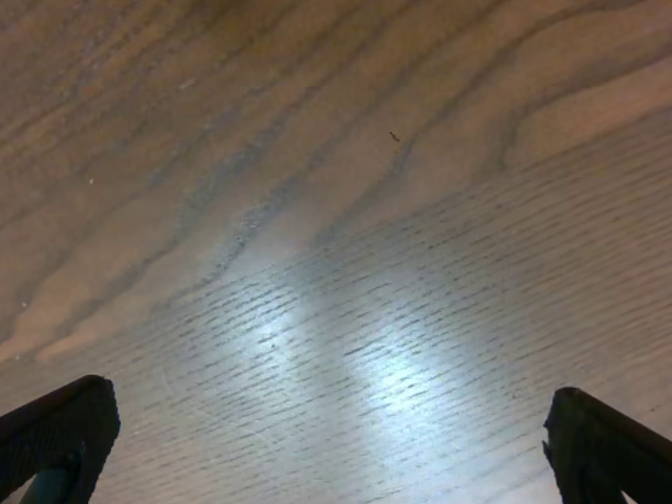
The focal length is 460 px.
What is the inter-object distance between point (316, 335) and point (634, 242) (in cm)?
13.5

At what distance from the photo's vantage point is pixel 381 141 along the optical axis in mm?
170

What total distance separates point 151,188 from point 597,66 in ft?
0.55

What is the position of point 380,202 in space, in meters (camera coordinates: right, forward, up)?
(0.017, 0.179, 0.019)

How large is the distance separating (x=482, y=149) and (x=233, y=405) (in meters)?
0.16

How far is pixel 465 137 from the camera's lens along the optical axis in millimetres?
169

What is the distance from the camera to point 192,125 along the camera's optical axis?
0.553ft

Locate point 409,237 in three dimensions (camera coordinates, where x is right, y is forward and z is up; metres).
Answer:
(0.029, 0.185, 0.006)

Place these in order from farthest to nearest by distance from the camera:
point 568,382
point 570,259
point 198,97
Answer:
point 568,382, point 570,259, point 198,97

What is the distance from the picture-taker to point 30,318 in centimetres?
20.4

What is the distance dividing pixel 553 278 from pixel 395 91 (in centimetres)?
10.0

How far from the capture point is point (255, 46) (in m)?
0.16

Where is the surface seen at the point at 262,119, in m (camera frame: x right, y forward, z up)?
(-0.027, 0.167, 0.048)

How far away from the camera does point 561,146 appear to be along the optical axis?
169mm

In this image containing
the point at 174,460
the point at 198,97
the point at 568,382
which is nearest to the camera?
the point at 198,97

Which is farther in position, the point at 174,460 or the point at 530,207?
the point at 174,460

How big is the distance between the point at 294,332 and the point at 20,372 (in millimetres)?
135

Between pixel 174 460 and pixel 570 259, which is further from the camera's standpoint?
pixel 174 460

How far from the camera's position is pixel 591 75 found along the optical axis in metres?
0.16

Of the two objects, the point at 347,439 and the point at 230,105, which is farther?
the point at 347,439

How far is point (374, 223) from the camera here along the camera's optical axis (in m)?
0.18

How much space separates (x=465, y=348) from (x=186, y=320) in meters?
0.12

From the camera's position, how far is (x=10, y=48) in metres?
0.16
